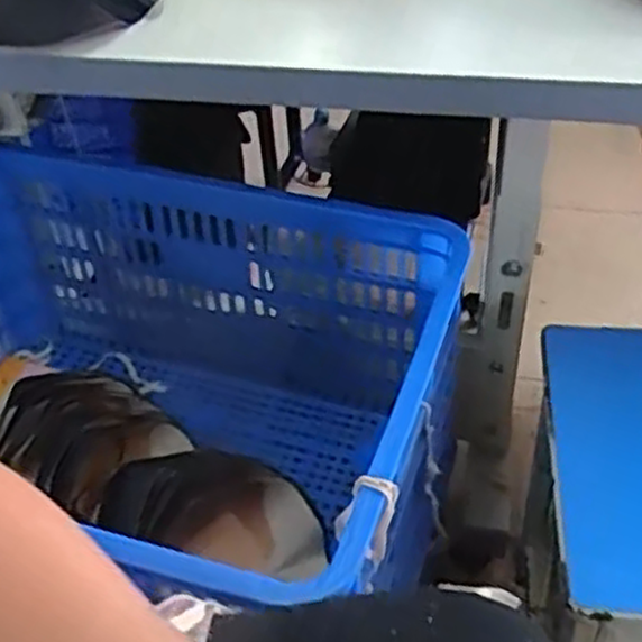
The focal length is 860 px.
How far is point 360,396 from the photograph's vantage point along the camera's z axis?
100.5 centimetres

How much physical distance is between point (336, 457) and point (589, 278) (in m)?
0.975

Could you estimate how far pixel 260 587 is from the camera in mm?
549

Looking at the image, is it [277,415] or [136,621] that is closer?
[136,621]

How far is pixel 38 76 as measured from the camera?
752mm

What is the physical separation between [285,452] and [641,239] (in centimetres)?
96.9

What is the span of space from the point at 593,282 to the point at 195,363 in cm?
100.5

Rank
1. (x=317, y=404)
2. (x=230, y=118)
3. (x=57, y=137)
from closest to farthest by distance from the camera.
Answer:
(x=57, y=137)
(x=317, y=404)
(x=230, y=118)

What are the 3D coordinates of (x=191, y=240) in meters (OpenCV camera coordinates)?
(-0.139, -0.086, 0.923)

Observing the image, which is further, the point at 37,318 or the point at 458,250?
the point at 37,318

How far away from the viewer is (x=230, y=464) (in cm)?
88.3

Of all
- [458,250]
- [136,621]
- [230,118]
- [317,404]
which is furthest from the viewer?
[230,118]

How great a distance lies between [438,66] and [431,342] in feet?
0.734

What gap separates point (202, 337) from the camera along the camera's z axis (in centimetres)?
105.8

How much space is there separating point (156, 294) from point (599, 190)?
0.992m

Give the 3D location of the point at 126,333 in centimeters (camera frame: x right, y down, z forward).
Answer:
(-24.6, 1.6, 109.8)

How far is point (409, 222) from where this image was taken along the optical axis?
31.98 inches

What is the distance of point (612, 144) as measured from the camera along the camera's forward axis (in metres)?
1.566

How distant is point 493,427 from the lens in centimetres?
110.8

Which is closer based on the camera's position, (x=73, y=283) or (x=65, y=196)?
(x=65, y=196)

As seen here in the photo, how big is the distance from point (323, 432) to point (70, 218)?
0.378 m

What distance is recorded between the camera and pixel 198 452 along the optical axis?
0.901m

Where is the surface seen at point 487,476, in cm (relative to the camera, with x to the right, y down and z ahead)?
(21.6, 20.1, 111.5)
